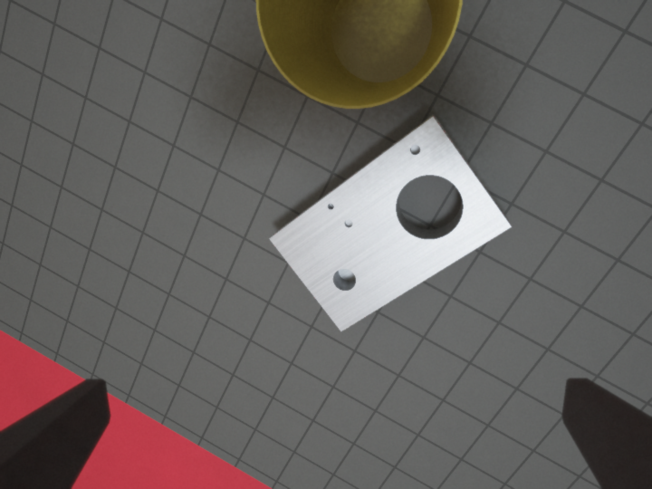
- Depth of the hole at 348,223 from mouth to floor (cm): 0.4
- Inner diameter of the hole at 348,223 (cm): 0.5
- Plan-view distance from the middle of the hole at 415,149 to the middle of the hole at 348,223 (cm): 5.9
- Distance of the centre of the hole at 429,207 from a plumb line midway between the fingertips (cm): 1.9
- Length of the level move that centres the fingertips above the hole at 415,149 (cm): 4.0
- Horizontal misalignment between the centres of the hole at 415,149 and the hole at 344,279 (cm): 9.2
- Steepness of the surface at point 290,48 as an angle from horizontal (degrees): 84
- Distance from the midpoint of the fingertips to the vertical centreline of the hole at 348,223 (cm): 3.0
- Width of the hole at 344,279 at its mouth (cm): 1.5
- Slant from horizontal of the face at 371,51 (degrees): 0
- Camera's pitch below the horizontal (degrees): 69
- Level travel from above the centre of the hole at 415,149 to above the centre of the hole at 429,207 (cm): 3.5
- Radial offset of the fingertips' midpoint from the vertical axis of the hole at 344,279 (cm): 5.4
